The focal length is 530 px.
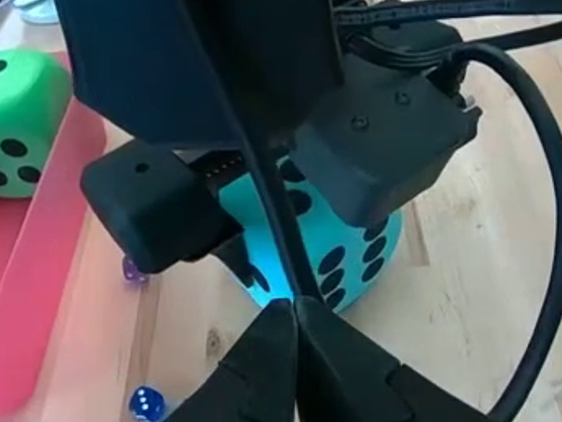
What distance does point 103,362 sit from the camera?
29.0 centimetres

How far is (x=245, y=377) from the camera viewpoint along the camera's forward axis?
6.9cm

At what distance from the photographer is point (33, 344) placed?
284mm

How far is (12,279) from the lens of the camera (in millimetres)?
261

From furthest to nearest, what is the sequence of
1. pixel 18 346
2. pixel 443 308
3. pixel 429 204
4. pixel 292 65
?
pixel 429 204 → pixel 443 308 → pixel 18 346 → pixel 292 65

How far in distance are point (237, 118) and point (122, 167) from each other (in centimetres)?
10.5

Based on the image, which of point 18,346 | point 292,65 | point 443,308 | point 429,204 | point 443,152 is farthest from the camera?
point 429,204

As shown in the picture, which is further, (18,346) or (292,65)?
(18,346)

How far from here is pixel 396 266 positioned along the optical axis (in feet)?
1.04

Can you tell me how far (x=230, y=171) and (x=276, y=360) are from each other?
15.2 cm

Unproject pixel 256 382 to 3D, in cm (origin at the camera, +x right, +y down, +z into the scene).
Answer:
(-0.3, 2.2, 6.8)

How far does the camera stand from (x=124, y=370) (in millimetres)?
286

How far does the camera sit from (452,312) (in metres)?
0.29

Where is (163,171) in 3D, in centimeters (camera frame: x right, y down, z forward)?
(-4.7, -1.5, 20.6)

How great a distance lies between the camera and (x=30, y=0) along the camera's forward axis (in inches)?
21.51

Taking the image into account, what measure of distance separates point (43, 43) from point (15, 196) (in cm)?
21.9

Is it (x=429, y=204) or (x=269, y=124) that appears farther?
(x=429, y=204)

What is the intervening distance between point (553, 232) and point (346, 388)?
0.30 meters

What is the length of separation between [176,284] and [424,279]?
0.15 meters

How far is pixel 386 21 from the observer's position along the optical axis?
0.562 feet

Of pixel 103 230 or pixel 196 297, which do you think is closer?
pixel 196 297

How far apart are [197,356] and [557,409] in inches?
7.15

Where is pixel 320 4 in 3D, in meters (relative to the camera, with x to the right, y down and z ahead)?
(0.008, -0.042, 0.108)
